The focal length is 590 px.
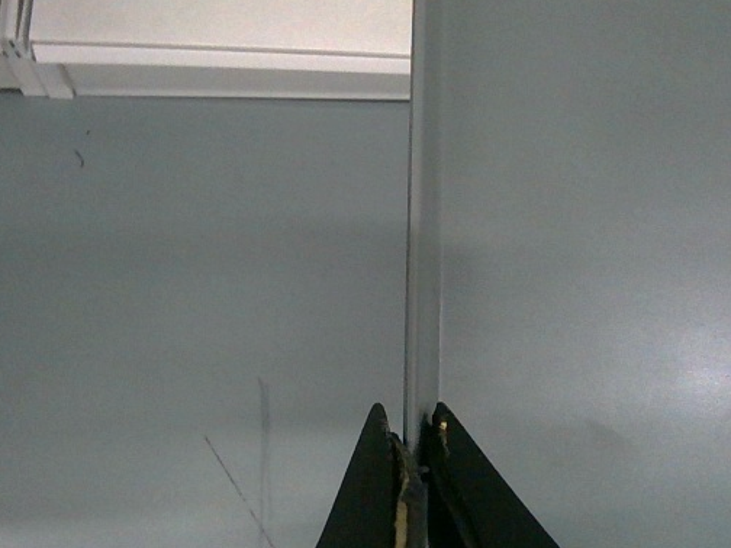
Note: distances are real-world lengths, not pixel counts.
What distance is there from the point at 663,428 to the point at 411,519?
0.061 meters

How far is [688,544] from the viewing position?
11.0 centimetres

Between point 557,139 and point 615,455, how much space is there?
2.49 inches

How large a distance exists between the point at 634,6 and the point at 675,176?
3.9cm

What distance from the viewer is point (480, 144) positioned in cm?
11.9

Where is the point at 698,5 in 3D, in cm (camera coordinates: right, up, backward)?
(7.3, 5.9, -13.2)

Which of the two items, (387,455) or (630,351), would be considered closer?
(387,455)

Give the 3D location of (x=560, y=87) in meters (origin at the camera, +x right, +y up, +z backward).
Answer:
(0.041, 0.039, -0.125)

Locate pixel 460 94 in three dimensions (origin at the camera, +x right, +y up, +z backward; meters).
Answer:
(0.019, 0.036, -0.120)

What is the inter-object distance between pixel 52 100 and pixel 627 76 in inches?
44.92

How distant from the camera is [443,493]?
80 mm

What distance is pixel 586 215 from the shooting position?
119mm

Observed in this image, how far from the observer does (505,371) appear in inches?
4.34

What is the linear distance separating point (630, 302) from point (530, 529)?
62 millimetres

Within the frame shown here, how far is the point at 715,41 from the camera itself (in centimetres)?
13.1

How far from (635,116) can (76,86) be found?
44.64 inches

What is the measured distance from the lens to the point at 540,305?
114 mm

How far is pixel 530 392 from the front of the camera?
0.359ft

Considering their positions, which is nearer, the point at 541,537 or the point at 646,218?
the point at 541,537

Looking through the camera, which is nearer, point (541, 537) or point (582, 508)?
point (541, 537)

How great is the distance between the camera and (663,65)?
0.129 metres
